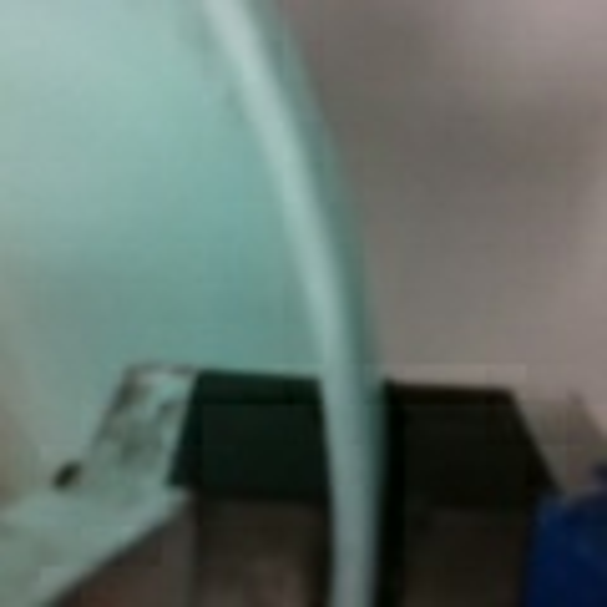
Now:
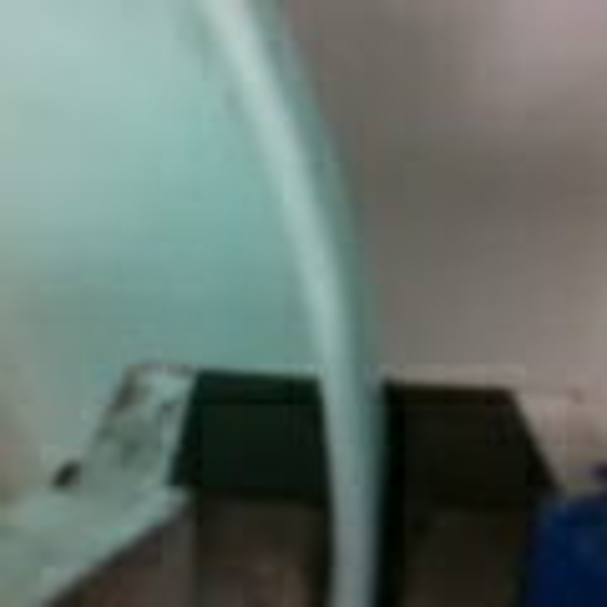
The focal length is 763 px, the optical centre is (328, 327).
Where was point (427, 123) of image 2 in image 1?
[516, 160]
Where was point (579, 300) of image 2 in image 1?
out of view
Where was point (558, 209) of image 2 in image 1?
out of view
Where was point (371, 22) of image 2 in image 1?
[470, 69]
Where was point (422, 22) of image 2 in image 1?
[516, 70]
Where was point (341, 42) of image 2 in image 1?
[441, 87]
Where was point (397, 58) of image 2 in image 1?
[491, 101]
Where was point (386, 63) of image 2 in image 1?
[482, 105]
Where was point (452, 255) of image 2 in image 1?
[534, 278]
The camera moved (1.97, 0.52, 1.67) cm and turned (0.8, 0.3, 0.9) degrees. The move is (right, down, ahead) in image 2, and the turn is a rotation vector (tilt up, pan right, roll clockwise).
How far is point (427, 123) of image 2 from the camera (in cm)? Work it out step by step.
In image 1: (516, 160)
Lens distortion: small
Corrected for the turn = (516, 160) rotated by (-0.8, -0.3, -0.9) degrees = (509, 168)
Shift in x = 509 − 427 = 82 px
Pixels from centre = 509 − 328 = 181 px
Depth = (focal length × move right − pixels from centre × move ahead) / shift = (763 × 1.97 − 181 × 1.67) / 82 = (1503.11 − 302.27) / 82 = 1200.84 / 82 = 14.6 cm
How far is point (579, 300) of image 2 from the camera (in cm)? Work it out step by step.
In image 1: out of view, so can't triangulate
Depth by eye ≈ 15.9 cm
